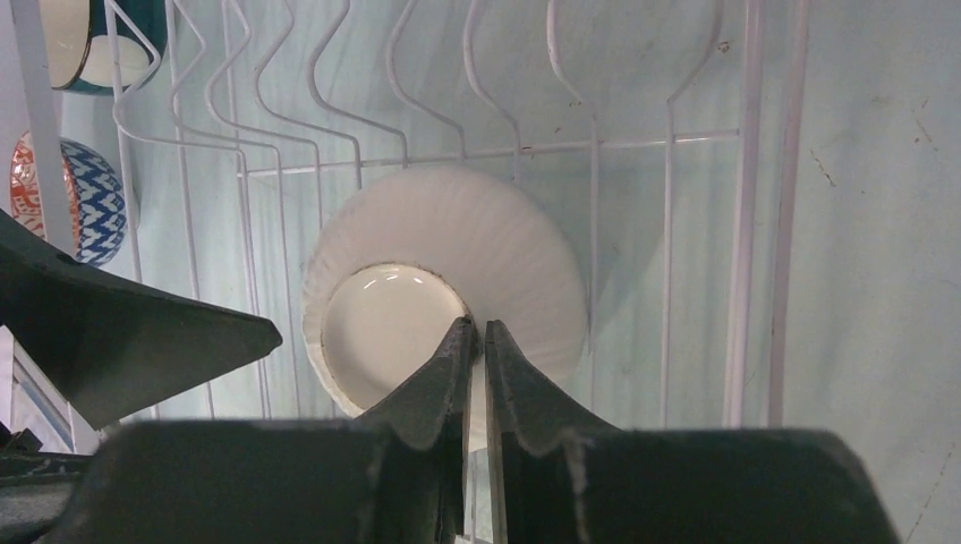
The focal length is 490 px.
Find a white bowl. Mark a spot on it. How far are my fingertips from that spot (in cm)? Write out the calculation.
Where the fingertips would meet: at (479, 327), depth: about 14.9 cm
White bowl: at (442, 248), depth: about 15.1 cm
Forward = object depth - fingertip depth = 15.1 - 14.9 = 0.2 cm
Right of the fingertips: about -1.1 cm
Down from the fingertips: about -2.4 cm
Straight-line distance = sqrt(forward^2 + right^2 + down^2) = sqrt(0.2^2 + (-1.1)^2 + (-2.4)^2) = 2.6 cm
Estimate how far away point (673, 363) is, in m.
0.207
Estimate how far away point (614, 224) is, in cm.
21.2
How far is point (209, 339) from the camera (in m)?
0.194
